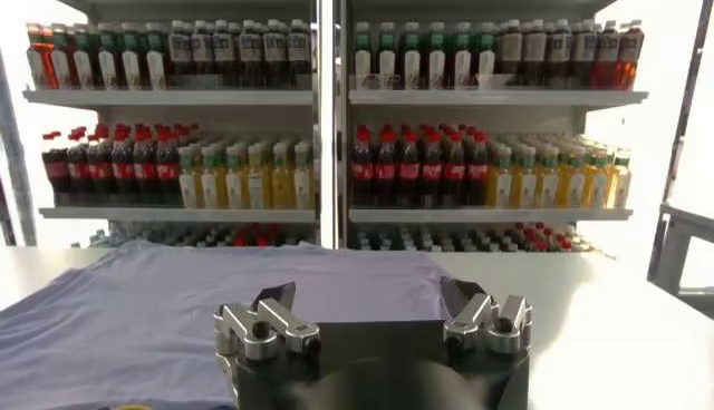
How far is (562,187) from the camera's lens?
1.13 m

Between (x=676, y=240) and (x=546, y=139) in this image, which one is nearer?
(x=676, y=240)

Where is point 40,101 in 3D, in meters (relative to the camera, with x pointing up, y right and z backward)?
(0.330, -0.985, -1.125)

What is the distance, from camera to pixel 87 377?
1.084ft

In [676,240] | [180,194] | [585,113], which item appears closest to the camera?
[676,240]

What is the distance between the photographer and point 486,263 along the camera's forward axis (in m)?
0.58

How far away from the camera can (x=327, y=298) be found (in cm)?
47.4

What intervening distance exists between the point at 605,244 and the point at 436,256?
3.204 ft

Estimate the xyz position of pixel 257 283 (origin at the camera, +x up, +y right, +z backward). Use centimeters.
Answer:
(-10.3, -14.4, -51.0)

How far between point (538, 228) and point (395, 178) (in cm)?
56.3

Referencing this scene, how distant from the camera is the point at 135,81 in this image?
3.666 feet

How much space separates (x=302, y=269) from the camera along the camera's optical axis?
555 mm

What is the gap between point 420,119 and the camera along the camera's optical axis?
1.43 m

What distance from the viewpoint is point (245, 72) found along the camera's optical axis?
111.1cm

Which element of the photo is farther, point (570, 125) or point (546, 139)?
point (570, 125)

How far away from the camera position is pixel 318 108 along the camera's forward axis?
0.98m

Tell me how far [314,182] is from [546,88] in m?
0.75

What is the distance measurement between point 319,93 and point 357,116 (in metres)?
0.47

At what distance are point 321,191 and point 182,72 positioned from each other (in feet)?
1.87

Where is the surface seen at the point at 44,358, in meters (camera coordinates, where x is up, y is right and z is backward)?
(-0.146, -0.311, -0.360)

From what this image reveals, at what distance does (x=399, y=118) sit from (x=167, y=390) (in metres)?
1.27

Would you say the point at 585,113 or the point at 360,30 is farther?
the point at 585,113

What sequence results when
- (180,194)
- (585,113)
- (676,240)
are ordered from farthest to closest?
(585,113), (180,194), (676,240)
